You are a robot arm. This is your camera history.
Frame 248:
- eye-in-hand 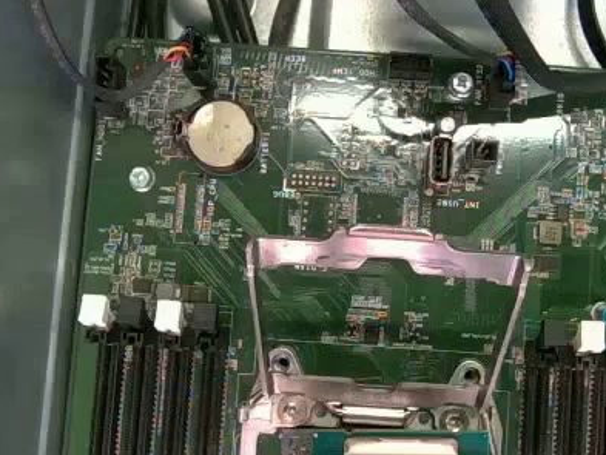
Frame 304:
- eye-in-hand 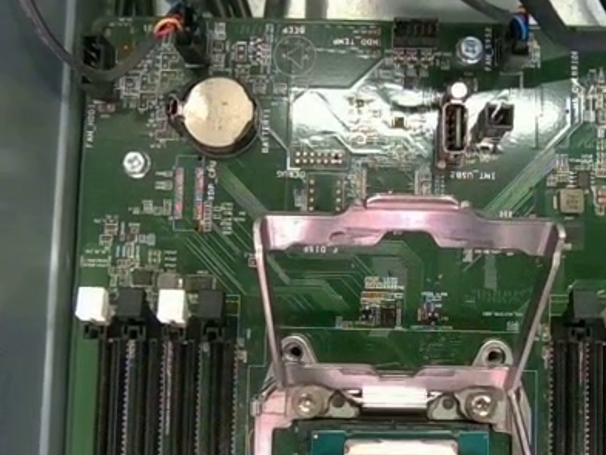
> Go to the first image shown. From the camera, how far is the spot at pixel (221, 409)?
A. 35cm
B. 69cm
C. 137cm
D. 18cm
D
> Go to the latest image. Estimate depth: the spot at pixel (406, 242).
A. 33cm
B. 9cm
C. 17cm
C
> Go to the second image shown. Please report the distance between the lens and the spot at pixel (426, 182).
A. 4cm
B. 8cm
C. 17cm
C
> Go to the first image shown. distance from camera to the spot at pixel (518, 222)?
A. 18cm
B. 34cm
A
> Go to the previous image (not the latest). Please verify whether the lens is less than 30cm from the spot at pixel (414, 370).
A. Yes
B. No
A
